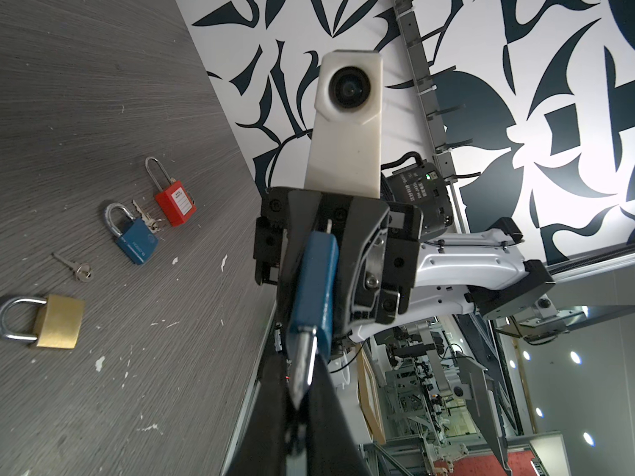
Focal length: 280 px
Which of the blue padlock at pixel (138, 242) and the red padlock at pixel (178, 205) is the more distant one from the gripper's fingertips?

the red padlock

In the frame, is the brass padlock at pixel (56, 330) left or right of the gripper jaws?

left

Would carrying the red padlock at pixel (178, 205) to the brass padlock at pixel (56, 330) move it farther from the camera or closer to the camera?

closer

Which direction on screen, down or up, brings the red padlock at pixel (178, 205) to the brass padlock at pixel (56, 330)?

down

